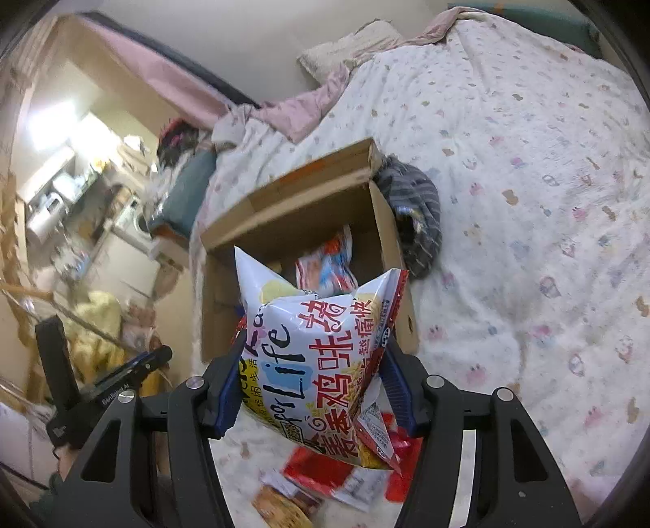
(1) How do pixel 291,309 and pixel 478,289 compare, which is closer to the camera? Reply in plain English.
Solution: Pixel 291,309 is nearer.
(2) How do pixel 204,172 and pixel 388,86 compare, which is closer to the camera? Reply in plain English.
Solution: Pixel 388,86 is nearer.
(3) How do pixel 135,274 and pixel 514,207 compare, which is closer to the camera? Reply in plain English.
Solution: Pixel 514,207 is nearer.
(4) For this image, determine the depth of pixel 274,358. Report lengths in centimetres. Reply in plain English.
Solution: It's about 8.7cm away.
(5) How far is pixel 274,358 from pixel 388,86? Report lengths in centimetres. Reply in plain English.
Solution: About 77.4cm apart.
